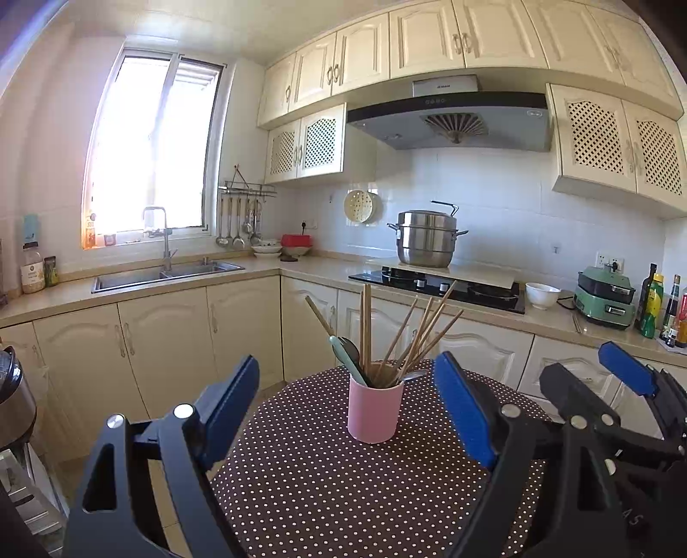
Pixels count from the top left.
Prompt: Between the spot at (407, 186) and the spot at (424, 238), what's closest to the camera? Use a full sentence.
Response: Between the spot at (407, 186) and the spot at (424, 238), the lens is nearest to the spot at (424, 238).

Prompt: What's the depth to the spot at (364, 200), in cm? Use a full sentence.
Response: In this image, the depth of the spot at (364, 200) is roughly 164 centimeters.

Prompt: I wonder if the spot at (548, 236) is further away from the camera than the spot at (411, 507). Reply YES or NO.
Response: YES

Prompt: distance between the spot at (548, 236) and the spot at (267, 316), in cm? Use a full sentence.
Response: The spot at (548, 236) and the spot at (267, 316) sit about 153 centimeters from each other.

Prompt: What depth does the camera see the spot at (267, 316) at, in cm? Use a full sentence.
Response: The distance between the lens and the spot at (267, 316) is 138 centimeters.

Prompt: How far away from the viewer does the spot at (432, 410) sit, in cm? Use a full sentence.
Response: The depth at the spot at (432, 410) is 44 centimeters.

